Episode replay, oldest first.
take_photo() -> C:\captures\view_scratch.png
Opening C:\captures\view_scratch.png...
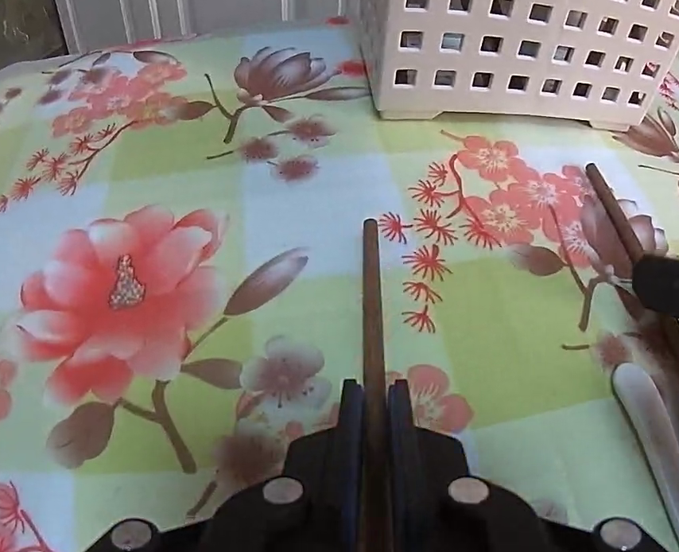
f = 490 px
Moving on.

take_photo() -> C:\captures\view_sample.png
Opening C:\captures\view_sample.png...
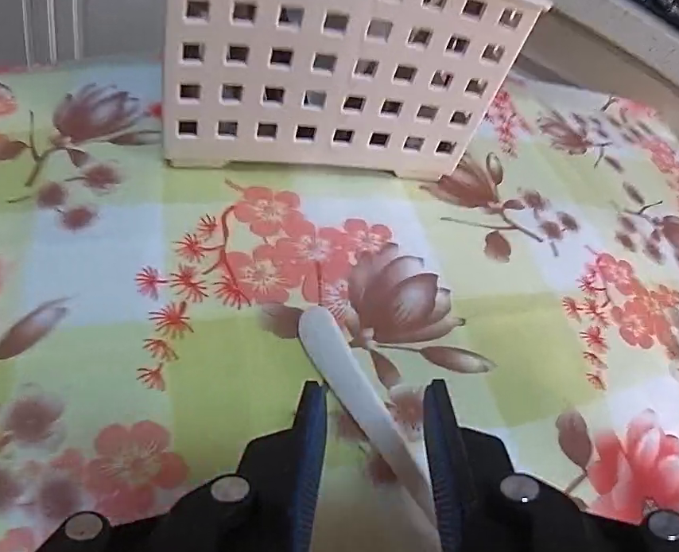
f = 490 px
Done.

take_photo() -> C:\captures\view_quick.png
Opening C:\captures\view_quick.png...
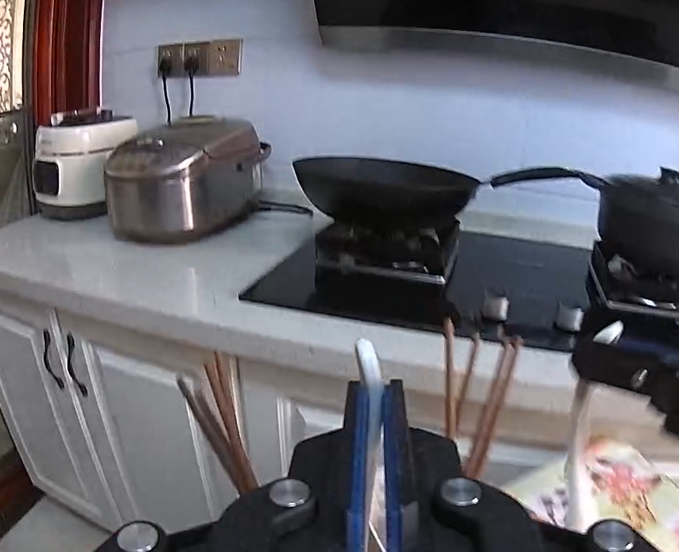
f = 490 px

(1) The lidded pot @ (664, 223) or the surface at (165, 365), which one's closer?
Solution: lidded pot @ (664, 223)
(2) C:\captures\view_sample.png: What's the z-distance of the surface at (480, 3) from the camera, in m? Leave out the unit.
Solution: 0.162
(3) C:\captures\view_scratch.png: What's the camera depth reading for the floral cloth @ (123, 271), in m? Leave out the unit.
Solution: 0.155
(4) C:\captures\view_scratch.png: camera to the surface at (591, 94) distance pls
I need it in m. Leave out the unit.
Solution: 0.193
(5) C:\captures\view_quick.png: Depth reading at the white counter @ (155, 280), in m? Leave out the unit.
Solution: 0.729
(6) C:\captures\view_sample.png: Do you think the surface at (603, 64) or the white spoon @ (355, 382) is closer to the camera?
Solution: white spoon @ (355, 382)
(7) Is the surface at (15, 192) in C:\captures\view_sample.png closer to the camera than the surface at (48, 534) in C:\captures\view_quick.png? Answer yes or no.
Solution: Yes
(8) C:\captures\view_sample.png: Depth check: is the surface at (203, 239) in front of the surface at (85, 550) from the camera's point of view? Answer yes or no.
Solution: No
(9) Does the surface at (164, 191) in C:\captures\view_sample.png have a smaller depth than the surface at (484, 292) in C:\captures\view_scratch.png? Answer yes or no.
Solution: No
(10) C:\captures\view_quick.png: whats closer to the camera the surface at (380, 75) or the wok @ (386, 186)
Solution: wok @ (386, 186)
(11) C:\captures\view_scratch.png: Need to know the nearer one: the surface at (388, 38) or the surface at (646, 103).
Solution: surface at (388, 38)
